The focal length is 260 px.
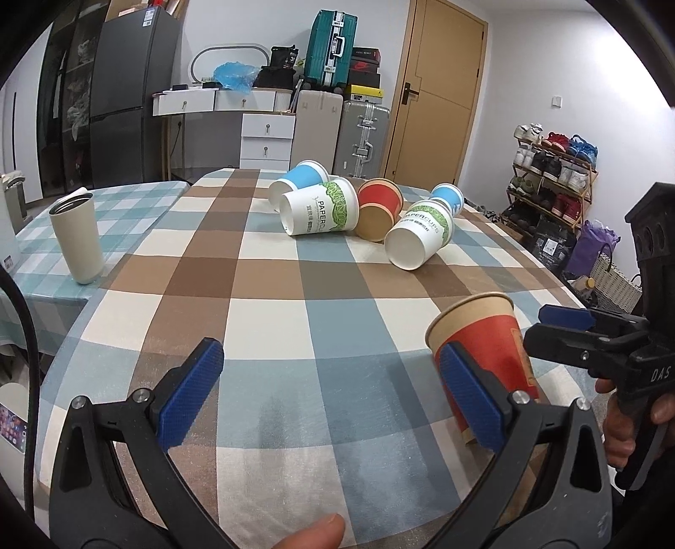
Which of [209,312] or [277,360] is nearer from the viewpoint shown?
[277,360]

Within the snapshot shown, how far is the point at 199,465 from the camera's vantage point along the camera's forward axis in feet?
0.32

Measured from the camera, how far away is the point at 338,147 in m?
1.67

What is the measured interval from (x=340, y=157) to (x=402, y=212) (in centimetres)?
139.7

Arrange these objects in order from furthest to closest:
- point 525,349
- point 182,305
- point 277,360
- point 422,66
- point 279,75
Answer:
point 422,66
point 279,75
point 182,305
point 277,360
point 525,349

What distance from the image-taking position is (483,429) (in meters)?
0.07

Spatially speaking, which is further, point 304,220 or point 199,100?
point 199,100

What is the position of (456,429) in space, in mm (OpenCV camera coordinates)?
(85, 110, 137)

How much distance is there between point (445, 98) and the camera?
6.749ft

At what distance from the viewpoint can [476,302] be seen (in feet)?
0.49

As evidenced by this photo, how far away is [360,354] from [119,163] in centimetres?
203.9

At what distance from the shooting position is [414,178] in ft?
8.12

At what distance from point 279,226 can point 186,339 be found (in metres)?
0.21

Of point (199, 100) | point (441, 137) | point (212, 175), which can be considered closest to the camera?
point (212, 175)

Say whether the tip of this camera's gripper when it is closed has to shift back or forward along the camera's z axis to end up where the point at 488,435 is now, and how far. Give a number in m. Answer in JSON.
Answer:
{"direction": "back", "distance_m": 0.070}

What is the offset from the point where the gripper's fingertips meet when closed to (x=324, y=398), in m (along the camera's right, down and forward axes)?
(-0.005, 0.049, 0.021)

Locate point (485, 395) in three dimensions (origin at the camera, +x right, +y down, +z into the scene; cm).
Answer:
(5.3, 4.4, 7.1)

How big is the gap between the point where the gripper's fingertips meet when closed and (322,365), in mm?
55

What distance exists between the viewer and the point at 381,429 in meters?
0.14

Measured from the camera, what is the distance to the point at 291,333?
0.19m

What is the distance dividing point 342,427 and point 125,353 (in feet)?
0.53

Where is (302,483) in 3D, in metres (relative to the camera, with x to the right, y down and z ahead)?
(-0.016, 0.114, 0.102)

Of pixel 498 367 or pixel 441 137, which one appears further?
pixel 441 137

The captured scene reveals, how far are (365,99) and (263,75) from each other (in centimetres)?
75.6

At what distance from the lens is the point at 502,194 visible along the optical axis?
2.03 metres

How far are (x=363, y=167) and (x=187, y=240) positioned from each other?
1.68 metres

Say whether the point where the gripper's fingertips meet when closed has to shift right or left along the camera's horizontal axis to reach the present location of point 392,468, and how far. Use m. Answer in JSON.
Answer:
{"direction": "right", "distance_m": 0.035}
